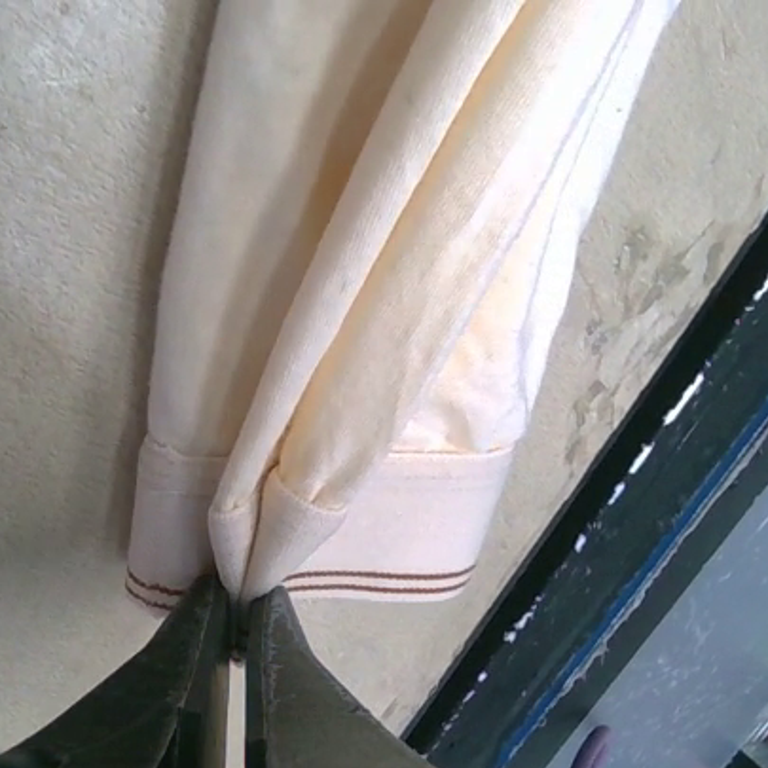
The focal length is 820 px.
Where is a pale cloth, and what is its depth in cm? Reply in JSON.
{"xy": [410, 122], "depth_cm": 10.4}
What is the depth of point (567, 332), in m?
0.207
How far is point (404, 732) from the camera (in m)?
0.288
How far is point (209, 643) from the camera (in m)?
0.110
